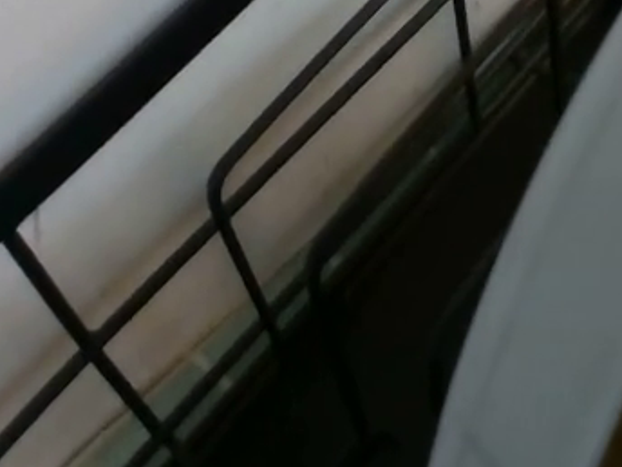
- pixel (x=563, y=328) distance from viewpoint (centimetres): 10
- distance camera to pixel (x=577, y=386) (centimetres): 10
- range to pixel (x=621, y=122) (centimetres): 10
- camera depth of pixel (x=527, y=337) (centimetres): 11
